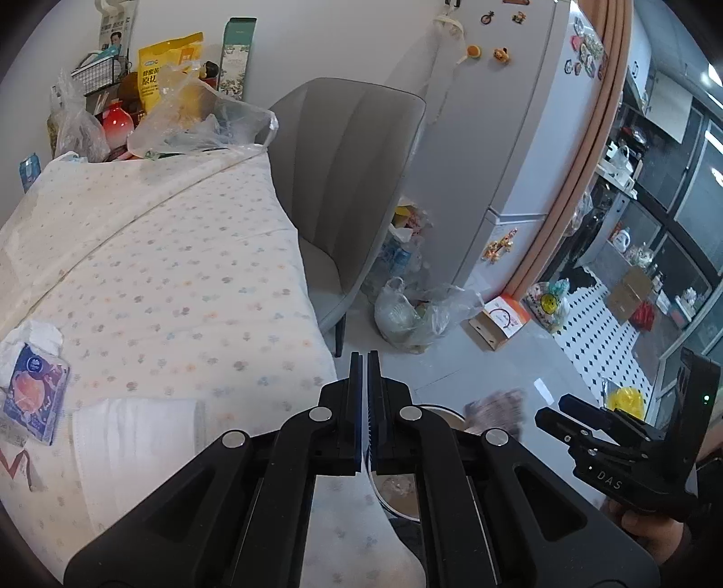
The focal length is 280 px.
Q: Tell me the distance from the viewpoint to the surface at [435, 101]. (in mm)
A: The depth is 881 mm.
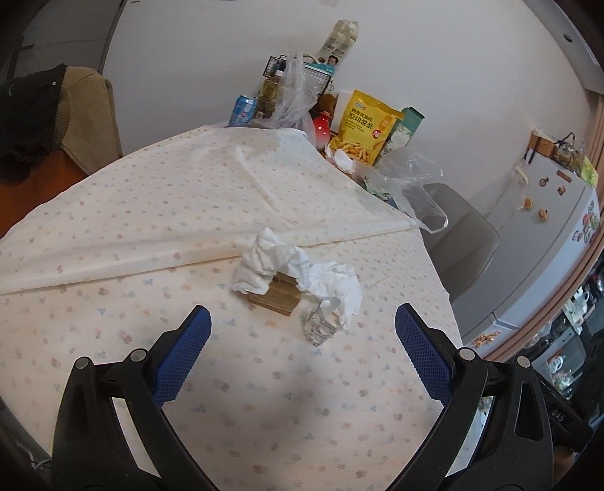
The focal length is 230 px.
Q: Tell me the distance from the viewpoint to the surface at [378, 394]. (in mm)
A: The depth is 192 mm.
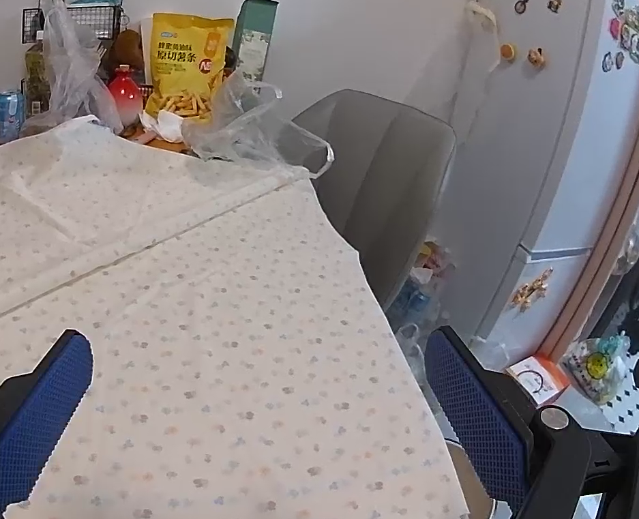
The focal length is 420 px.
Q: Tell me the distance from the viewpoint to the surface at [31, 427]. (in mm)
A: The depth is 70 mm.
